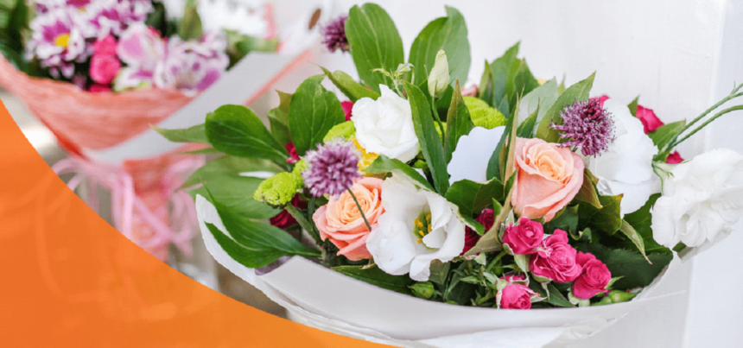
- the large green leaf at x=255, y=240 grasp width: 3.3 cm
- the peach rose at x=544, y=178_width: 4.6 cm
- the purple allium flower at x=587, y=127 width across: 3.4 cm
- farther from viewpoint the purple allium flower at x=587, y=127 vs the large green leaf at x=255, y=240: the large green leaf
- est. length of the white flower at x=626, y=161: 7.2 cm
